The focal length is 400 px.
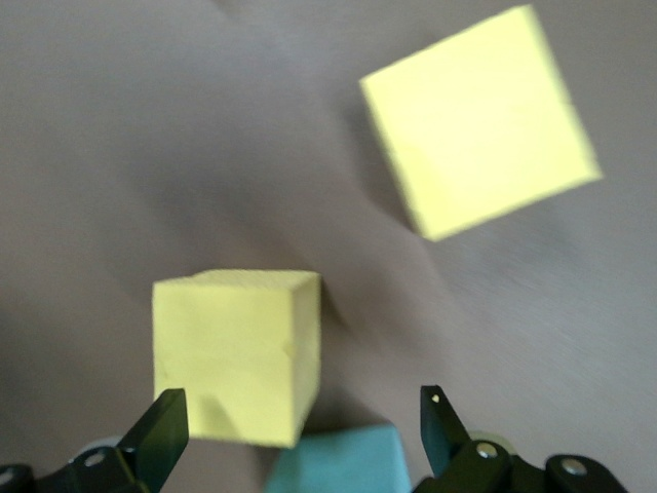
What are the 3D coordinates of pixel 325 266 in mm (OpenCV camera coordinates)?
(-3, 10, 206)

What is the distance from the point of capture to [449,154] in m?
0.14

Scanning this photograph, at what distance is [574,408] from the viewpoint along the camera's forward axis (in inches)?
7.51

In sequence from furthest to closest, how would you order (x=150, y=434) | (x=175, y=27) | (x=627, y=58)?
(x=175, y=27) → (x=627, y=58) → (x=150, y=434)

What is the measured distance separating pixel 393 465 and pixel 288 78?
0.628ft

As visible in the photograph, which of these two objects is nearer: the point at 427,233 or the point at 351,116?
the point at 427,233

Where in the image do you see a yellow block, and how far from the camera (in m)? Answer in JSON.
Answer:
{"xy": [238, 355], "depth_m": 0.148}

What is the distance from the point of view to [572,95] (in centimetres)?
18.3

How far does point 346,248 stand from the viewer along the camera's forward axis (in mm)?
204

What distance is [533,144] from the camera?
134mm

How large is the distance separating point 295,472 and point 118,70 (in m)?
0.23

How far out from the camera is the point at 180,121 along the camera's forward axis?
0.701 ft

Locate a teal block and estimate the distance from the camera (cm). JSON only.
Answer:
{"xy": [338, 461], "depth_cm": 18.5}

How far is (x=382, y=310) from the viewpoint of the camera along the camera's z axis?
20.3 cm

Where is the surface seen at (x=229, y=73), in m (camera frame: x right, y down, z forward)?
(-0.054, -0.092, 0.208)

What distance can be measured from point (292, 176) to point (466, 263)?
9.8cm

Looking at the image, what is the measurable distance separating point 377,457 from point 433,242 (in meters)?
0.10

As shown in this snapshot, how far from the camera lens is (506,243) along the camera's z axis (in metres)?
0.19

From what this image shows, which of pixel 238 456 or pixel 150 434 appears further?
pixel 238 456
